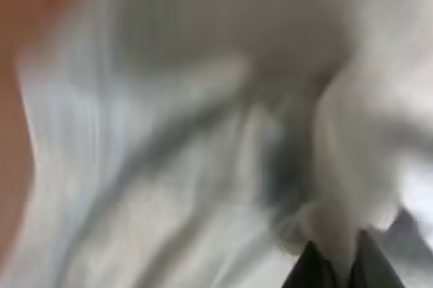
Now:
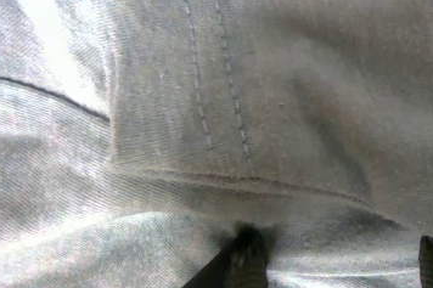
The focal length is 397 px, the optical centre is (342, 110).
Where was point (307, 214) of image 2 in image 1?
[355, 192]
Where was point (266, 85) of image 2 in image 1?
[327, 128]
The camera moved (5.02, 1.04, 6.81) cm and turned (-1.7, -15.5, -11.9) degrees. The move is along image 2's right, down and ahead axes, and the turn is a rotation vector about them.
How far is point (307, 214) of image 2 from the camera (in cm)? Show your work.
In image 1: (355, 192)
Lens distortion: small
Corrected for the turn = (355, 192) rotated by (1.7, 15.5, 11.9) degrees = (448, 195)
Disparity in x = 448 - 307 = 141 px
Pixels from centre = 448 - 342 = 106 px
Depth = (focal length * move right - pixels from centre * move ahead) / disparity = (397 * 5.02 - 106 * 6.81) / 141 = (1992.94 - 721.86) / 141 = 1271.08 / 141 = 9.0 cm
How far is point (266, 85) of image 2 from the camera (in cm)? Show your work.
In image 1: (327, 128)
Lens distortion: small
Corrected for the turn = (327, 128) rotated by (1.7, 15.5, 11.9) degrees = (433, 124)
Disparity in x = 433 - 266 = 167 px
Pixels from centre = 433 - 342 = 91 px
Depth = (focal length * move right - pixels from centre * move ahead) / disparity = (397 * 5.02 - 91 * 6.81) / 167 = (1992.94 - 619.71) / 167 = 1373.23 / 167 = 8.2 cm
